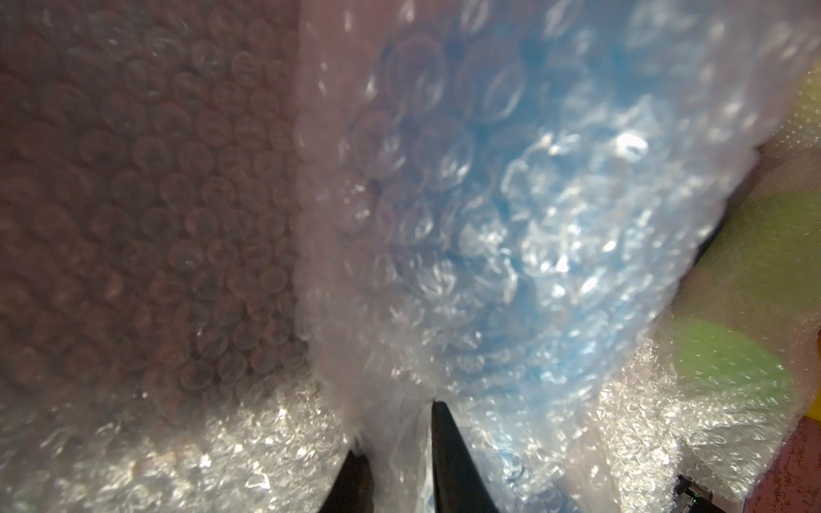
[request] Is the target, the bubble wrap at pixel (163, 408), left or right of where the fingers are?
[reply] Left
